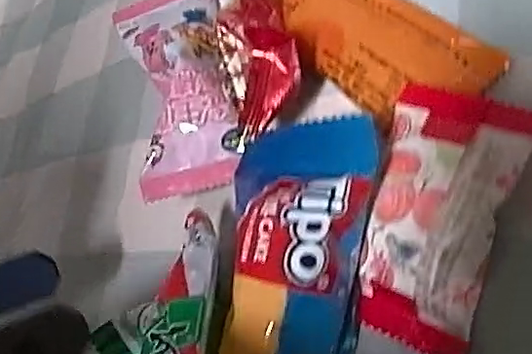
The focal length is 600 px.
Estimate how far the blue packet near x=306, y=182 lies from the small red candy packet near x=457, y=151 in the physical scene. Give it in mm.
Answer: approximately 40 millimetres
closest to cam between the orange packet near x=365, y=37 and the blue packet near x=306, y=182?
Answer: the blue packet
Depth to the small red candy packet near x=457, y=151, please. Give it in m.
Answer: approximately 0.144 metres
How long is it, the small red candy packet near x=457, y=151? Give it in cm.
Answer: approximately 6.7 centimetres
